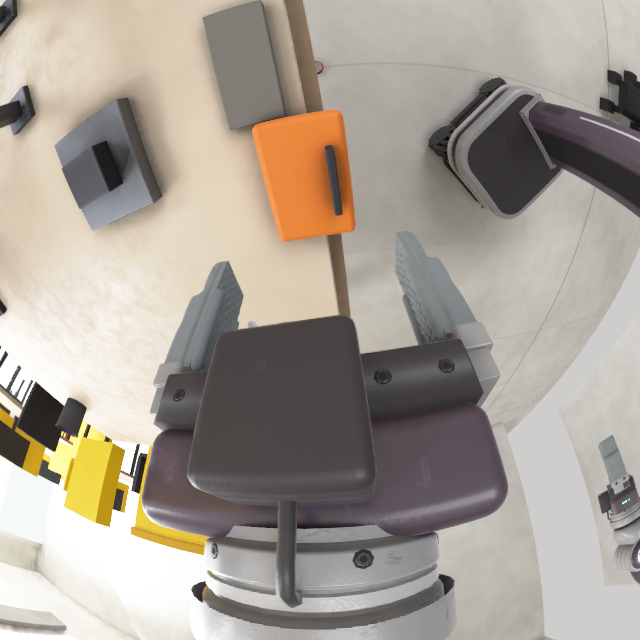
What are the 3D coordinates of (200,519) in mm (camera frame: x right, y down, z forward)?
(-28, 47, 48)

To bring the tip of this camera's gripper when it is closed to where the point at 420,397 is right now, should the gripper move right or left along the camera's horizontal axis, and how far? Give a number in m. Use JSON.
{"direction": "right", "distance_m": 0.029}

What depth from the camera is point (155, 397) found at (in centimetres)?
8.8

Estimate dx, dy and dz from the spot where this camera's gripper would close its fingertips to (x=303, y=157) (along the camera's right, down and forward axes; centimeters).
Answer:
(-1.2, -12.8, 8.0)

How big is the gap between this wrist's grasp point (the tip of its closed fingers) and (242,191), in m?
0.197

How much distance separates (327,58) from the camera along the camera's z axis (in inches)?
24.25

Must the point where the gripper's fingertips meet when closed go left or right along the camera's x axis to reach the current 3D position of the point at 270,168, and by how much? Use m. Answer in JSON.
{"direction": "left", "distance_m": 0.046}

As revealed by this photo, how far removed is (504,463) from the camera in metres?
2.598

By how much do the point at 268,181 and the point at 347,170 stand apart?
0.081 metres

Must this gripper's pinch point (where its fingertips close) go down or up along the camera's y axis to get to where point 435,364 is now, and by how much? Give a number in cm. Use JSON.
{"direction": "down", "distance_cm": 4.4}

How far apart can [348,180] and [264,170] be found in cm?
8.6

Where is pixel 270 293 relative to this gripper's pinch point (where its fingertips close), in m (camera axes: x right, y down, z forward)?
(-0.069, -0.007, 0.242)

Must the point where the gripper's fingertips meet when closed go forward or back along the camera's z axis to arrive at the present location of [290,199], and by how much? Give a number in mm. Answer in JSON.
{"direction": "forward", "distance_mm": 112}

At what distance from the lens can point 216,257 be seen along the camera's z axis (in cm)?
34.8

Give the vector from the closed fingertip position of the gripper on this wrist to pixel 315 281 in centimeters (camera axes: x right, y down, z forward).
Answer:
(-0.3, -2.3, 23.0)

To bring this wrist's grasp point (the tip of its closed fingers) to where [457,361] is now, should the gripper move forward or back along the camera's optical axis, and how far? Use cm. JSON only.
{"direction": "back", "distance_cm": 8.8}

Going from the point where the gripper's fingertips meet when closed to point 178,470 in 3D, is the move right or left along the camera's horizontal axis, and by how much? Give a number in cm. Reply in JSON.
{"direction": "left", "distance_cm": 3.3}

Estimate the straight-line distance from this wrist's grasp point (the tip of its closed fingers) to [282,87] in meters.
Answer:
0.212

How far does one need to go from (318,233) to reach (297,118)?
130 mm

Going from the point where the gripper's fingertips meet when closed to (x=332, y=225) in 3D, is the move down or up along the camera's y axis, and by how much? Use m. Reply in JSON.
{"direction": "up", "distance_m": 0.073}
